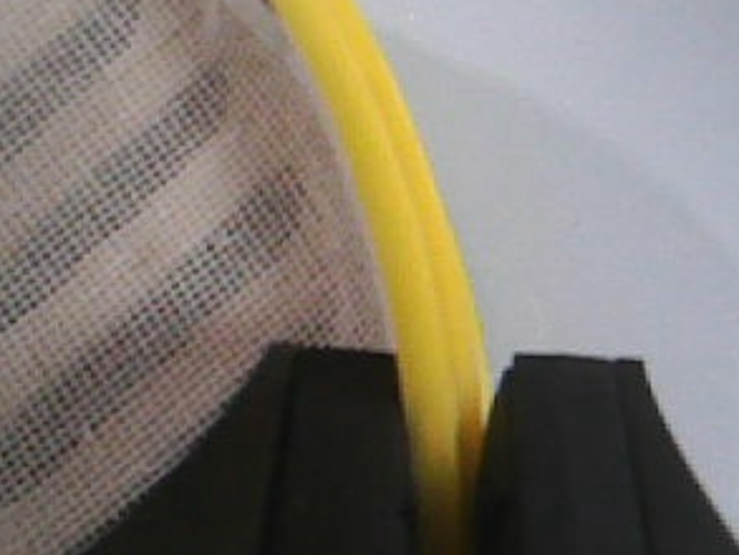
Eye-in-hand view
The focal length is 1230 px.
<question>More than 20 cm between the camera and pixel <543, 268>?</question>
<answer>yes</answer>
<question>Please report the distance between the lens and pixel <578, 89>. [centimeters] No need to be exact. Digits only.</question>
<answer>24</answer>
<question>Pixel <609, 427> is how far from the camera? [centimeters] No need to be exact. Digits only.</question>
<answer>10</answer>
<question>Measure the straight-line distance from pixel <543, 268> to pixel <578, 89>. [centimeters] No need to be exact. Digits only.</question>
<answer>4</answer>
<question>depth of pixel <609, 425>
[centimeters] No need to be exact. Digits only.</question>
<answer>10</answer>
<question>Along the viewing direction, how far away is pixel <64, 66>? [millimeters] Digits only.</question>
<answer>148</answer>
